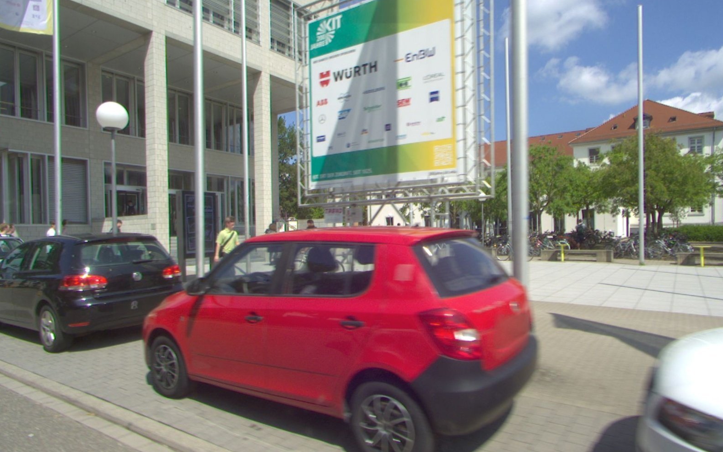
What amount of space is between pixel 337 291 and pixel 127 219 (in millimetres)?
18581

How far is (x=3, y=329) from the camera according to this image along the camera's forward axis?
24.9 ft

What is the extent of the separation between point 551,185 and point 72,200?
23.5 m

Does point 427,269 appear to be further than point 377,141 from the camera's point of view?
No

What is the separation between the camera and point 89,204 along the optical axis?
21.4 metres

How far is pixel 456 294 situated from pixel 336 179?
551cm

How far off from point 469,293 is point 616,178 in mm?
21700

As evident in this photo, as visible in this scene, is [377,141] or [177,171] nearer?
[377,141]

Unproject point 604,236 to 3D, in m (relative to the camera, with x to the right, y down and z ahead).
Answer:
(20.03, 0.79, 35.89)

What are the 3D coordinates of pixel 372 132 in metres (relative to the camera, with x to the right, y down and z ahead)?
(0.20, -1.52, 7.66)

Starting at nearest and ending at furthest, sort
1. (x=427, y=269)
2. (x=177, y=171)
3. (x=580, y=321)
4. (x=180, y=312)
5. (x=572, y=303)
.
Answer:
(x=427, y=269) → (x=180, y=312) → (x=580, y=321) → (x=572, y=303) → (x=177, y=171)

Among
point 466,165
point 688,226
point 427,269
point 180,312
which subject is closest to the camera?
point 427,269

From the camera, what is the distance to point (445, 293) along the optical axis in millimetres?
2752

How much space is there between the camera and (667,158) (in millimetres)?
24141

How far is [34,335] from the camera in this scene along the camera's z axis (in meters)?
7.12

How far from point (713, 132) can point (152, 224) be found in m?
53.2

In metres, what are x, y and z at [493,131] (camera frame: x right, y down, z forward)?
(2.09, -1.43, 7.02)

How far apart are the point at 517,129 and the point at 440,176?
2.50 meters

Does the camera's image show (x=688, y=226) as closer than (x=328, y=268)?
No

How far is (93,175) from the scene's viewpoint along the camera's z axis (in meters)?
21.4

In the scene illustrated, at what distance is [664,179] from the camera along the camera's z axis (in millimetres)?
20185

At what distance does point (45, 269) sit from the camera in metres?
6.23

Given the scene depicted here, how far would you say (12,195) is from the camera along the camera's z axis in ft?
65.4
